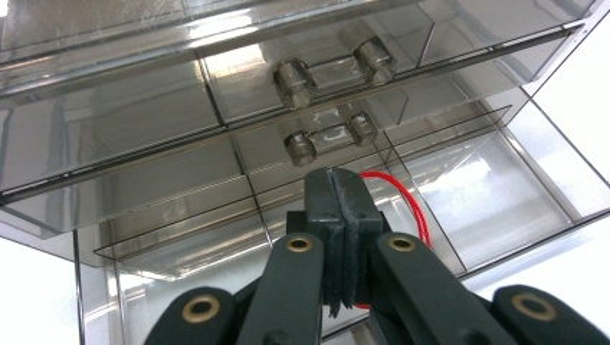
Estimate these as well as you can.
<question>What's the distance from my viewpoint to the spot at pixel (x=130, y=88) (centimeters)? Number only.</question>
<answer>8</answer>
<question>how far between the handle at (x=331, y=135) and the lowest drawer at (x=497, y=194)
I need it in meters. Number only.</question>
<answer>0.11</answer>
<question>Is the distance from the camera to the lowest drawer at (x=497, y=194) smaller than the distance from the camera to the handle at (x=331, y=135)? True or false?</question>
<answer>false</answer>
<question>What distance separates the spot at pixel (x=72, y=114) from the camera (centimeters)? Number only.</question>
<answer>8</answer>
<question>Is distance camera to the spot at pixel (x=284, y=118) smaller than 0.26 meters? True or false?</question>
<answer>true</answer>
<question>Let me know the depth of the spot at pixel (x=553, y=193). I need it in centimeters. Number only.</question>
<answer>16</answer>
